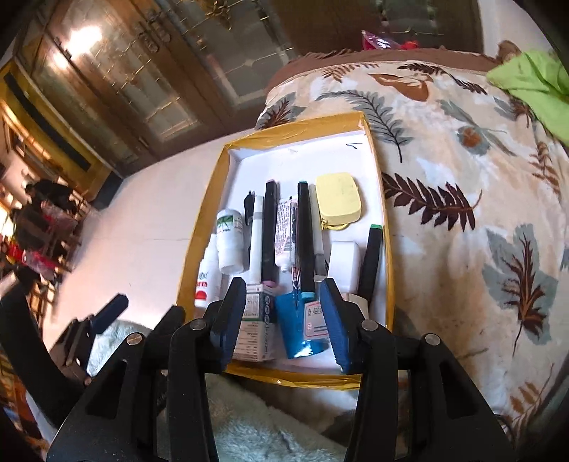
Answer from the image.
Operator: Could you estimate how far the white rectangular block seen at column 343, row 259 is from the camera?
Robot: 18.0 centimeters.
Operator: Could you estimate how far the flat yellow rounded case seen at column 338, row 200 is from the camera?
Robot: 22.5 centimeters.
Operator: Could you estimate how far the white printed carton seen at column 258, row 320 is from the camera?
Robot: 18.9 centimeters.
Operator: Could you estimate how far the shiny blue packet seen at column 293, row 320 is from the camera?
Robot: 19.2 centimeters.
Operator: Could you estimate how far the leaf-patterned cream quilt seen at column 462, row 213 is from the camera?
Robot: 18.2 centimeters.
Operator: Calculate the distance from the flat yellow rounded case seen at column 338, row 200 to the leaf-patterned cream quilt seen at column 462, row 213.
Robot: 14.8 centimeters.
